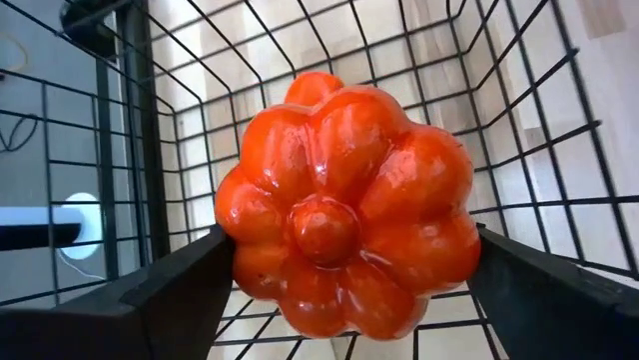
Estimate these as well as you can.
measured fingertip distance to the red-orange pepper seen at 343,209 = 2.7 centimeters
